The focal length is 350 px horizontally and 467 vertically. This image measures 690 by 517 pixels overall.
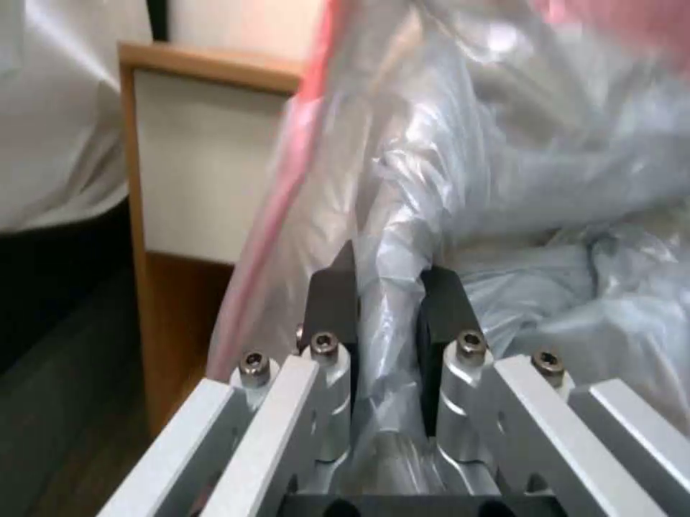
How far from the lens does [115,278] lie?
1.667 feet

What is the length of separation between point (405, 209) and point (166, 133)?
0.320m

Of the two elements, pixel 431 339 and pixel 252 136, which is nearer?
pixel 431 339

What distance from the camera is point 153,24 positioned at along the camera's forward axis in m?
0.588

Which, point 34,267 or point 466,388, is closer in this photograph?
point 466,388

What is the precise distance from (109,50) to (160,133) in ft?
0.495

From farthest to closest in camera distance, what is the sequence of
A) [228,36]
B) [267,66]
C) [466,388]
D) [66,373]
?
[228,36]
[66,373]
[267,66]
[466,388]

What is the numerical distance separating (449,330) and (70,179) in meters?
0.433

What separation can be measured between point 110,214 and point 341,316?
0.468 metres

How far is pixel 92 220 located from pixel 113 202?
31 mm

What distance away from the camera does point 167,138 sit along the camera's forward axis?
1.165 feet

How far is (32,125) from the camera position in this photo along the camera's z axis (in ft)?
1.057

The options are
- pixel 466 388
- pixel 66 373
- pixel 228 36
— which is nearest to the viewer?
pixel 466 388

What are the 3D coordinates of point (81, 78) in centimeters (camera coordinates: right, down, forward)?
(-28.6, -14.6, 37.5)

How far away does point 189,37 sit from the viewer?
638mm

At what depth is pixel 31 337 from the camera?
37.1 cm

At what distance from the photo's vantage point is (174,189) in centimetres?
37.4

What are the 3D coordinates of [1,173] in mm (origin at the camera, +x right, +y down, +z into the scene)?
(-294, -54, 297)

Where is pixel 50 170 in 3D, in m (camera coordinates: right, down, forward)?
(-0.296, -0.066, 0.348)

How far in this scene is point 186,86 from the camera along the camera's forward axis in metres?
0.336

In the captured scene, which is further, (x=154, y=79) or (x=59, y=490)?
(x=59, y=490)

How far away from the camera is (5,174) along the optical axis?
0.986 ft

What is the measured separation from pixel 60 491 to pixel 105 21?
444mm
